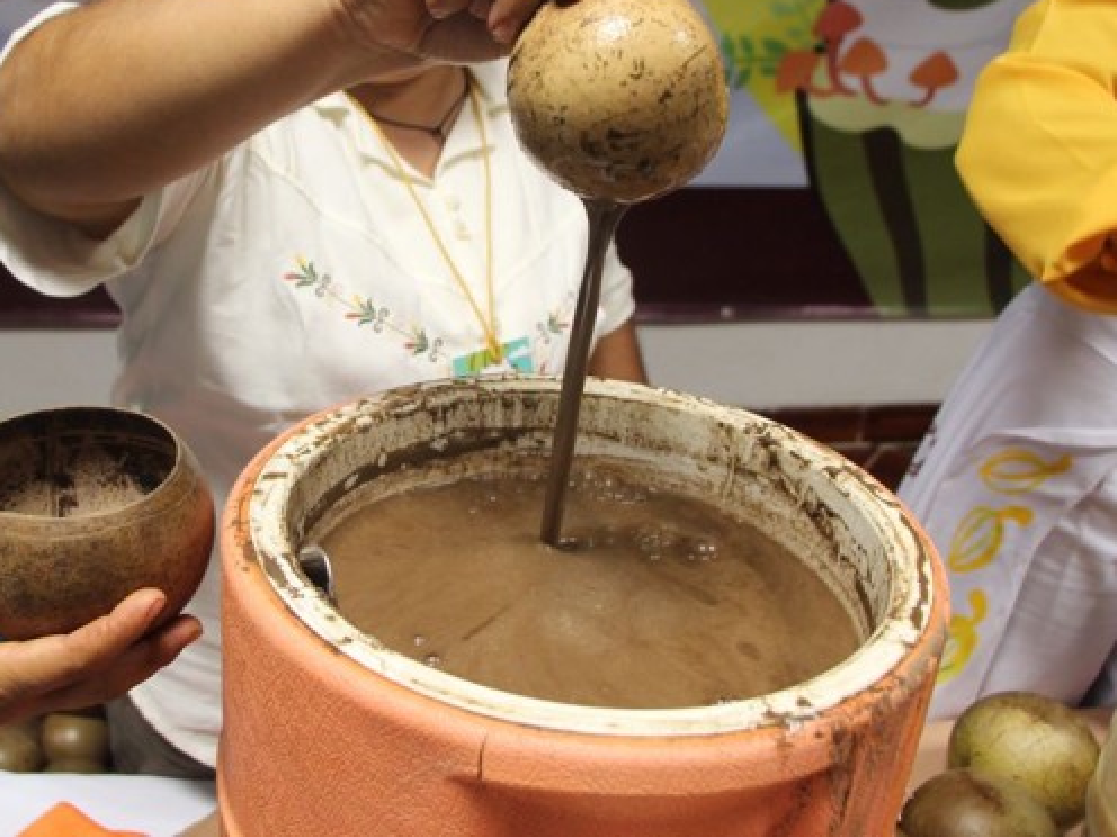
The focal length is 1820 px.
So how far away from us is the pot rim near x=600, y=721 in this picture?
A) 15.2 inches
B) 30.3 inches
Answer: B) 30.3 inches
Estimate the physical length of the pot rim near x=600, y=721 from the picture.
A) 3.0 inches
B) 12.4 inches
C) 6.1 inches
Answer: B) 12.4 inches
